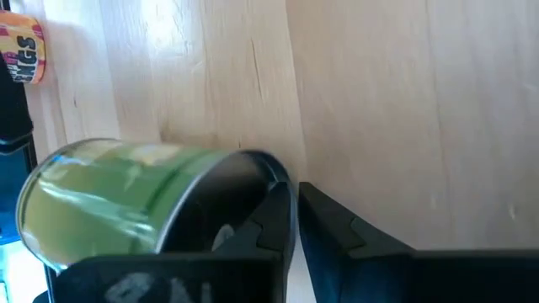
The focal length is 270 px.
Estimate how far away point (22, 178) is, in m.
0.30
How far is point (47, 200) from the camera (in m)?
0.11
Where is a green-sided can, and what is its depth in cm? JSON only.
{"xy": [122, 203], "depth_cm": 9.0}
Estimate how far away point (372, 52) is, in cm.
9.7
